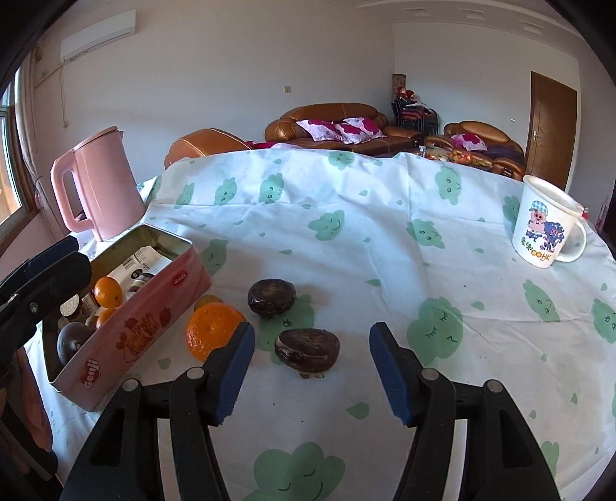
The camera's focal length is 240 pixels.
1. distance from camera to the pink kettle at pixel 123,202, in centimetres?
35.1
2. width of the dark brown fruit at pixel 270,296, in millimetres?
38
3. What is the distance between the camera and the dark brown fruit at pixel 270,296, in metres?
0.178
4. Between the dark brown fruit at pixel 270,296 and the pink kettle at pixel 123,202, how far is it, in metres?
0.415
